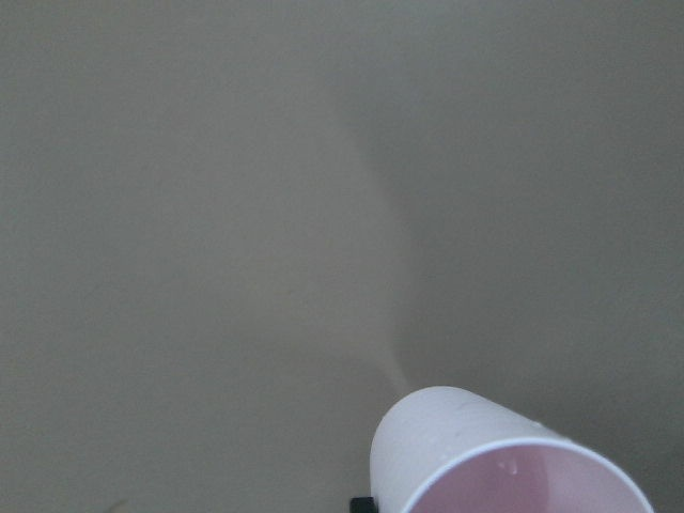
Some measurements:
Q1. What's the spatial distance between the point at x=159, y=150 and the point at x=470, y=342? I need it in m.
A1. 0.17 meters

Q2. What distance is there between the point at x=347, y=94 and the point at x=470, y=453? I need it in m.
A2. 0.16 meters

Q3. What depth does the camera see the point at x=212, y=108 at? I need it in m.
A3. 0.22 meters

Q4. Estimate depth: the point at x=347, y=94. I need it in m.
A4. 0.23 meters

